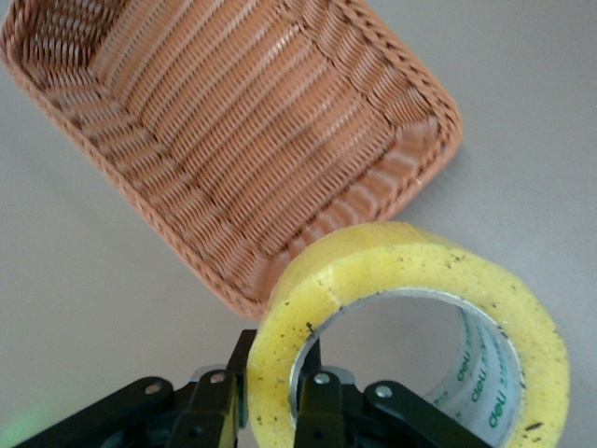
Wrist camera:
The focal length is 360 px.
Operator: Need to know the nearer one: the spot at pixel (462,435) or the spot at pixel (249,21).
Robot: the spot at pixel (462,435)
Operator: In the actual world, the spot at pixel (249,21) is how far from the spot at pixel (62,87)? [cm]
Robot: 18.5 centimetres
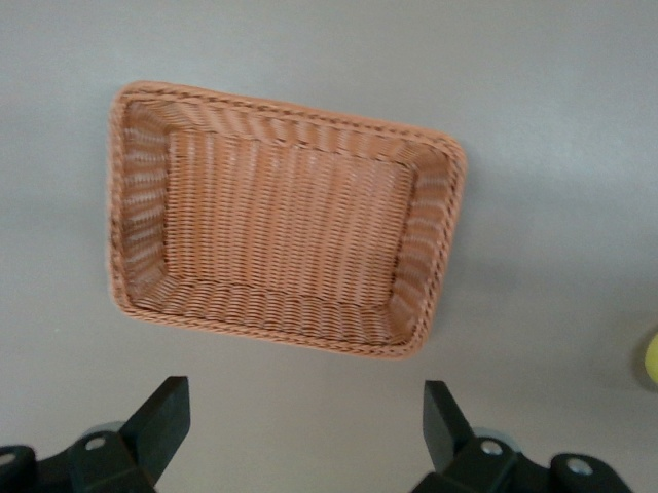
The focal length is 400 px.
Operator: Need to know the nearer one: the spot at pixel (487,159) or the spot at pixel (481,391).
Robot: the spot at pixel (487,159)
Operator: In the actual world, the spot at pixel (16,200) is how far from the spot at pixel (487,159)? [cm]
Robot: 54.0 centimetres
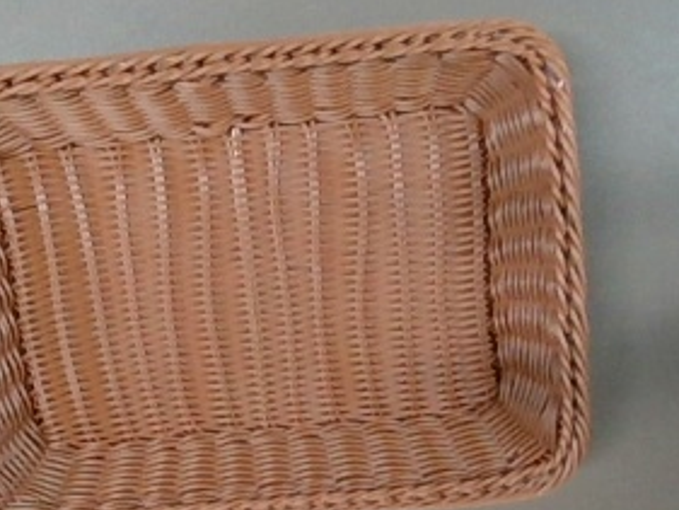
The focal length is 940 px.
Operator: In the actual world, the spot at pixel (559,18) is how far from the spot at pixel (535,218)? [cm]
Robot: 11.6 centimetres
